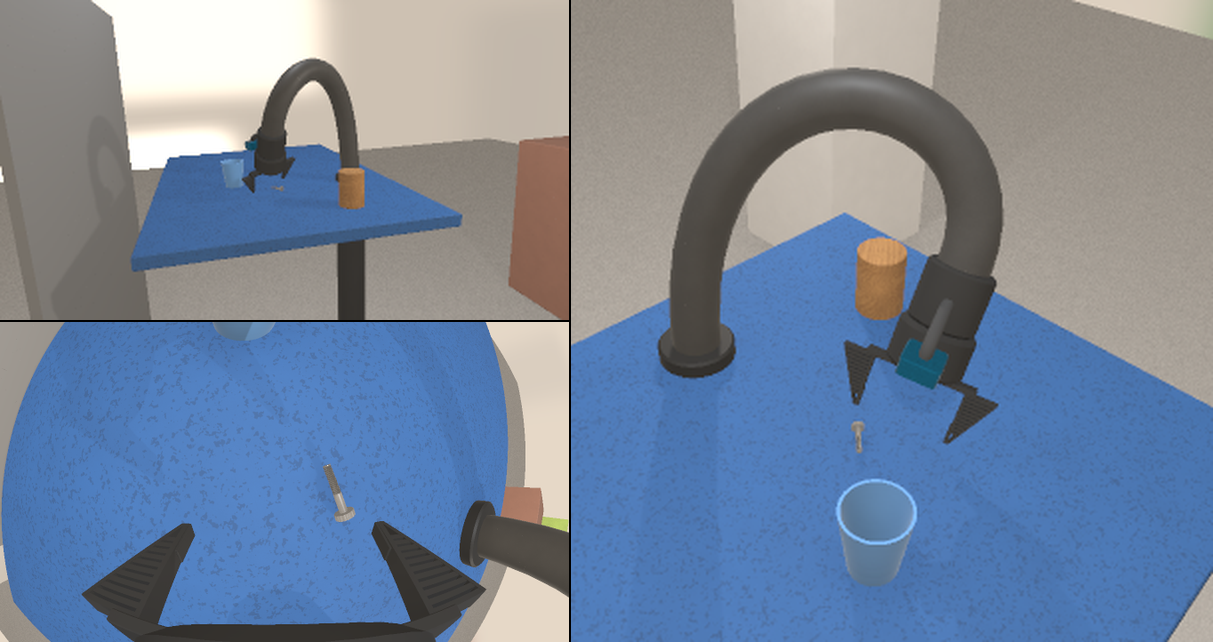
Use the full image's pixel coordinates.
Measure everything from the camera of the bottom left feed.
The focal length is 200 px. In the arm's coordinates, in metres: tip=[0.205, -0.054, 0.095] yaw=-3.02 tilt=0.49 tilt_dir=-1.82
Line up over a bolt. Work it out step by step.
Bolt: at (343, 511)
Where the gripper would land: (274, 520)
Gap right in the image ≈ 0.045 m
Gap up in the image ≈ 0.006 m
Image right, in the arm's axes = (cos(yaw), sin(yaw)) = (cos(-3.02), sin(-3.02)) = (-0.993, -0.121)
Image up, in the arm's axes = (-sin(yaw), cos(yaw)) = (0.121, -0.993)
Move = gap right * image right + gap up * image up = 0.045 * (-0.993, -0.121) + 0.006 * (0.121, -0.993) = (-0.044, -0.011) m
Goal = tip + move = (0.205, -0.054) + (-0.044, -0.011) = (0.161, -0.065) m
Length of the move = sqrt((-0.044)^2 + (-0.011)^2) = 0.045 m
Lined up before moving (within 0.02 m)? 0.045 >= 0.02, so no
